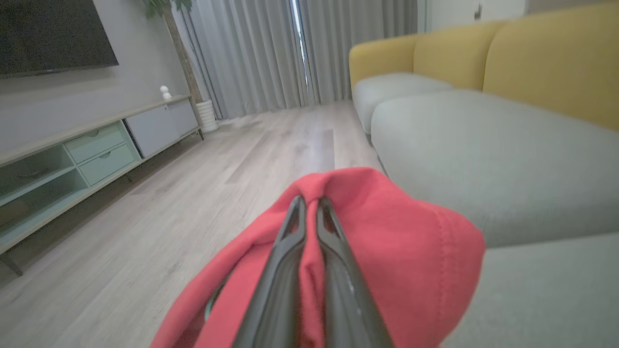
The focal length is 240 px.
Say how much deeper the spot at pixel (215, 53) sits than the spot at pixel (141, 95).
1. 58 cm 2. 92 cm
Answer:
2. 92 cm
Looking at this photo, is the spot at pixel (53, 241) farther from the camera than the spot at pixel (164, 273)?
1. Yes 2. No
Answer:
1. Yes
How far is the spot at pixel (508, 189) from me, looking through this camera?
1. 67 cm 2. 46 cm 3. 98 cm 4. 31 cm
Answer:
2. 46 cm
